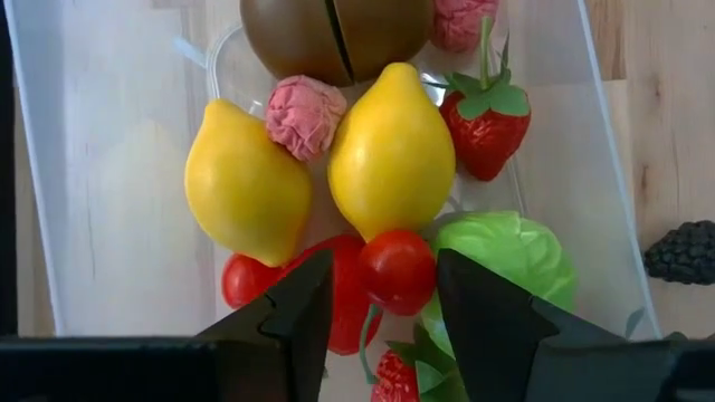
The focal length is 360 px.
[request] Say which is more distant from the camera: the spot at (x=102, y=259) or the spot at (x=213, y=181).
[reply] spot at (x=102, y=259)
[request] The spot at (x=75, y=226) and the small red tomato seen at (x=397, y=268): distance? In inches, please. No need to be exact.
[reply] 6
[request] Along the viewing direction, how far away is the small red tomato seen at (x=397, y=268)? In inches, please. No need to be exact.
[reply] 4
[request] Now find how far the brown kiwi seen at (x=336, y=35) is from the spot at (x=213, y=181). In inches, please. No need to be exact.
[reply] 2
